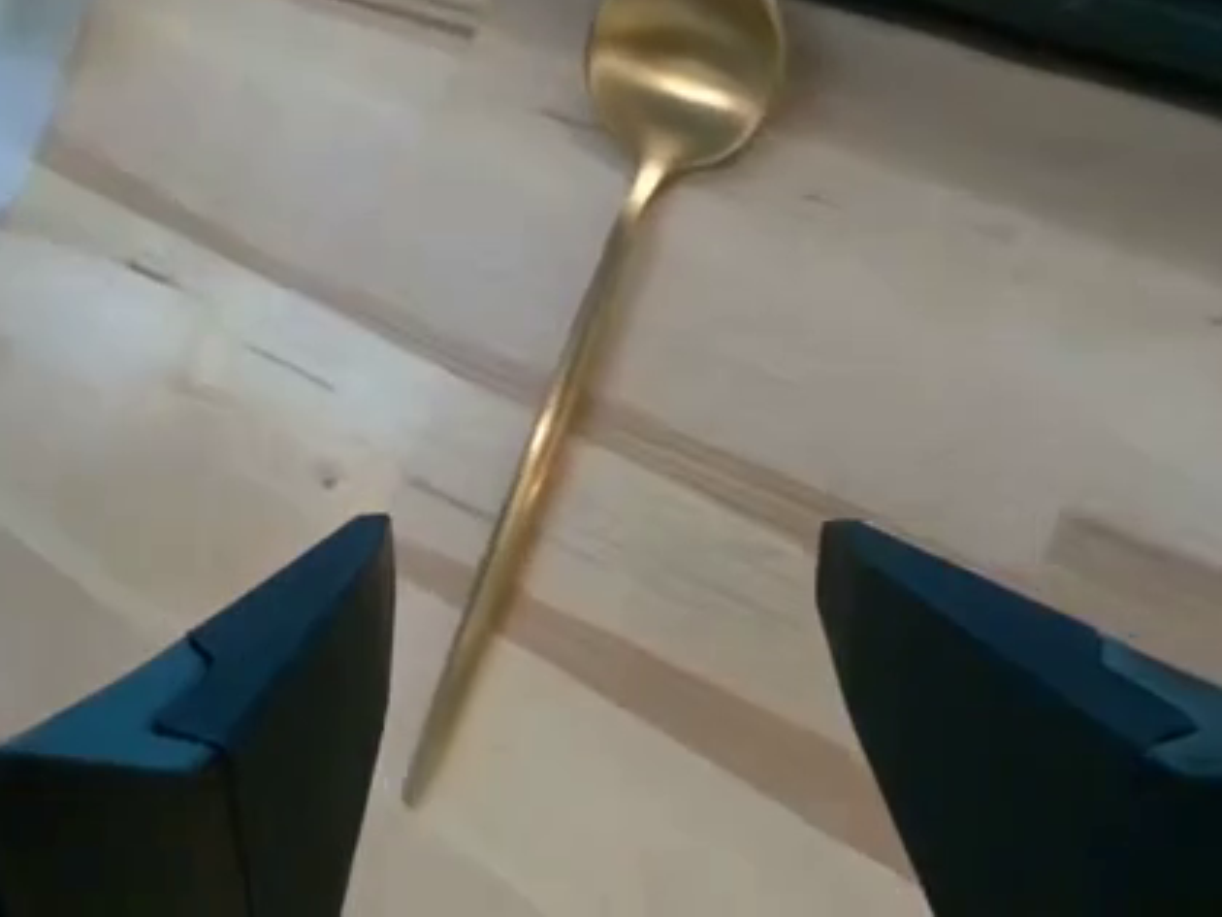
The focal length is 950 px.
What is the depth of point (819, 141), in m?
0.182
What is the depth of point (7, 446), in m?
0.245
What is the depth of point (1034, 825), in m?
0.069
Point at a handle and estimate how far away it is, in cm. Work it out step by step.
Position in the image: (507, 548)
Opposite edges: (410, 805), (653, 163)
Size in the image = √((653 - 410)² + (805 - 163)²) = 686 px
Real size ≈ 14.2 cm
Distance from the camera = focal length · real size / size in the image = 950 · 14.2 / 686 = 19.7 cm
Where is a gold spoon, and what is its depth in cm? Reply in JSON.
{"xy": [688, 24], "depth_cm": 17.6}
